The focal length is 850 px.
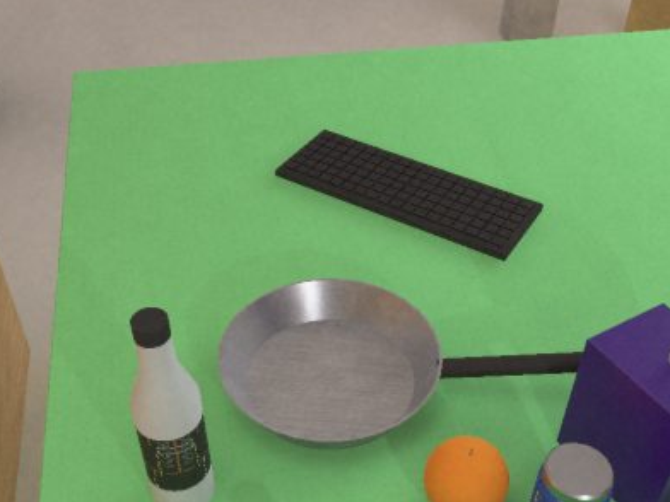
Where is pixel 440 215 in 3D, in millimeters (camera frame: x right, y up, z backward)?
(141, 46, -1135)

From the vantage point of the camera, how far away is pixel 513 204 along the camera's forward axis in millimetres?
1161

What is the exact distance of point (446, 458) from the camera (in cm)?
76.3

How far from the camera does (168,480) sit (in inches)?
29.89

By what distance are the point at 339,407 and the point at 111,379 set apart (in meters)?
0.253

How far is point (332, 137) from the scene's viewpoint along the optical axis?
50.70 inches

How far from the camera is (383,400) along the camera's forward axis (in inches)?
35.50

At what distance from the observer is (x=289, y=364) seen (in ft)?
3.090

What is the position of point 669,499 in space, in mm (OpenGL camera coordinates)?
(310, -230, -761)

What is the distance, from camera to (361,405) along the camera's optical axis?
89.6 cm

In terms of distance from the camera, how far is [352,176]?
1.204 metres

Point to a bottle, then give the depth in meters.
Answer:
[168,419], 0.707 meters
